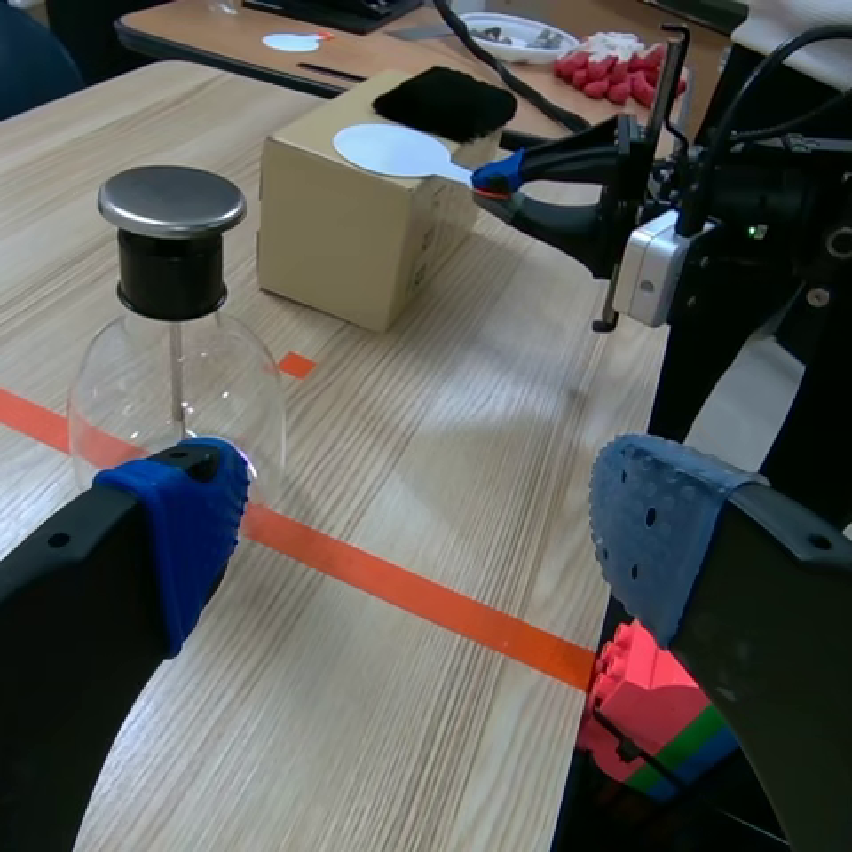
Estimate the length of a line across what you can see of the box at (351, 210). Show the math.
Physical size ≈ 13.2 cm
Edge pixels: (304, 117), (402, 310)
Size in the image = √((402 - 304)² + (310 - 117)²) = 216 px
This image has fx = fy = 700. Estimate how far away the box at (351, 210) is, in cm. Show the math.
Depth = focal length × physical size / size in the image = 700 × 13.2 / 216 = 42.8 cm
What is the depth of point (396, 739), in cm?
26.9
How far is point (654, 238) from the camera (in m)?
0.30
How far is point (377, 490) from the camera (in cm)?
36.0
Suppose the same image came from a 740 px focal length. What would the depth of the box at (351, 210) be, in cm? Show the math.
Depth = focal length × physical size / size in the image = 740 × 13.2 / 216 = 45.2 cm
